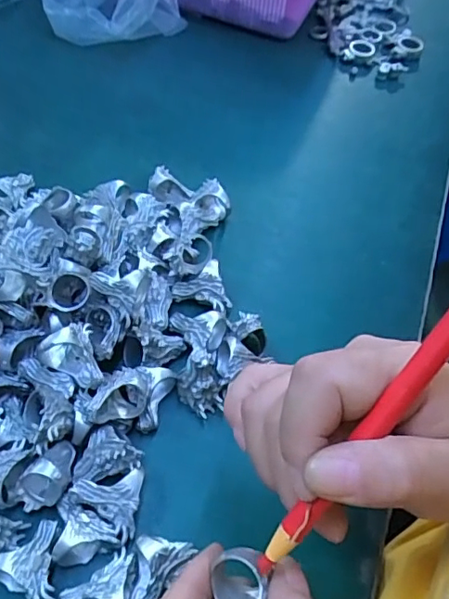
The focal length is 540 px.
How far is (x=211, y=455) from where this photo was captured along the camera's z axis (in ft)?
1.00

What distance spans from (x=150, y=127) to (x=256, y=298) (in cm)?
19.8

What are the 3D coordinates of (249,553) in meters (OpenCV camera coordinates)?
(0.009, 0.097, 0.202)

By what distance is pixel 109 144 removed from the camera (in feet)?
1.49

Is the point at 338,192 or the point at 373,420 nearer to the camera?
the point at 373,420

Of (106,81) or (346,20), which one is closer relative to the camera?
(106,81)

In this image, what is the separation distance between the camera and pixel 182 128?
0.47m

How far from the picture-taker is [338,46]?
1.762 feet

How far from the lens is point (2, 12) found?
0.55 meters

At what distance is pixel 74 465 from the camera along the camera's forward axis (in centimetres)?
28.2

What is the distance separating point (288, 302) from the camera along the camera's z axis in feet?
1.24

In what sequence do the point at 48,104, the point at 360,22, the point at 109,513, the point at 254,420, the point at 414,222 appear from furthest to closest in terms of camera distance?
1. the point at 360,22
2. the point at 48,104
3. the point at 414,222
4. the point at 109,513
5. the point at 254,420

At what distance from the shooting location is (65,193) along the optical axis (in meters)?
0.36

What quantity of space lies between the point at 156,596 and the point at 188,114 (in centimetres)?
38.9

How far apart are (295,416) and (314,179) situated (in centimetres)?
31.4

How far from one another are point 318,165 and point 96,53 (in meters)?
0.24

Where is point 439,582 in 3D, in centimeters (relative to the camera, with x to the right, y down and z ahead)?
(8.3, 11.0, 21.1)

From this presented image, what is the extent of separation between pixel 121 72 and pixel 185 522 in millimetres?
400

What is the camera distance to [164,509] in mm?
285

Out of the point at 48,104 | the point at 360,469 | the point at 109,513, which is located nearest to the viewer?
the point at 360,469

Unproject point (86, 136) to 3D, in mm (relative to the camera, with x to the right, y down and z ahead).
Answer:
(-119, -139, 459)

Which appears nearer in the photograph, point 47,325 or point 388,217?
point 47,325

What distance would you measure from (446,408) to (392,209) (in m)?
0.28
